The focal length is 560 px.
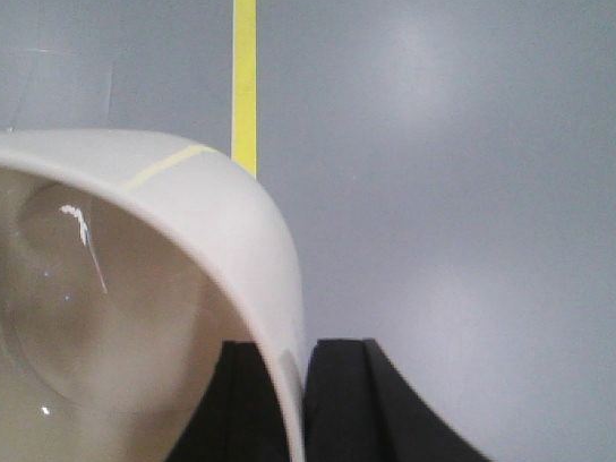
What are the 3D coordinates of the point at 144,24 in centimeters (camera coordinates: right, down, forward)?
(-43.2, -54.6, 147.7)

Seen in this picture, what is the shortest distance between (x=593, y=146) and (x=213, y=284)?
1278 mm

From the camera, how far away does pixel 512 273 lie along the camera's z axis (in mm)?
1167

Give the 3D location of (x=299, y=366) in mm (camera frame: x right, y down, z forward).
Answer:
(-2, 25, 104)

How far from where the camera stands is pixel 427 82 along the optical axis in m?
1.344

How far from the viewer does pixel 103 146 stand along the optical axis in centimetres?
10.2

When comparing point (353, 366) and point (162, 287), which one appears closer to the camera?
point (353, 366)

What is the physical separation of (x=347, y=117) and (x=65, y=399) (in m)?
1.196

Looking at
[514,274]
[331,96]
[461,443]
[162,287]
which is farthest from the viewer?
[331,96]

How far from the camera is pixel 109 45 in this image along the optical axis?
145.6cm

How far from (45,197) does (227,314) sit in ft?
0.206

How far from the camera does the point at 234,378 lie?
3.96 inches

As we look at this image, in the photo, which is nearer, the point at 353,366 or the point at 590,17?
the point at 353,366

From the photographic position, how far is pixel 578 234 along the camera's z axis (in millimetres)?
1177

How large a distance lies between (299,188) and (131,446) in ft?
3.584

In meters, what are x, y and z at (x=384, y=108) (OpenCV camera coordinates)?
(0.180, -0.290, 1.325)

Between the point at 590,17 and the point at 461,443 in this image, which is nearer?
the point at 461,443

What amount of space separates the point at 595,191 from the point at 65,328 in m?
1.241

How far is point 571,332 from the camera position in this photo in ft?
3.659

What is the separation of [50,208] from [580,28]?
1.489 metres

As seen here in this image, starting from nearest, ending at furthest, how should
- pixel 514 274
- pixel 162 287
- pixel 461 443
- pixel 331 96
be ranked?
pixel 461 443 < pixel 162 287 < pixel 514 274 < pixel 331 96

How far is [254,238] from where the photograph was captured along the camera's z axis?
0.107 metres

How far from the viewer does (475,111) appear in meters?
1.303
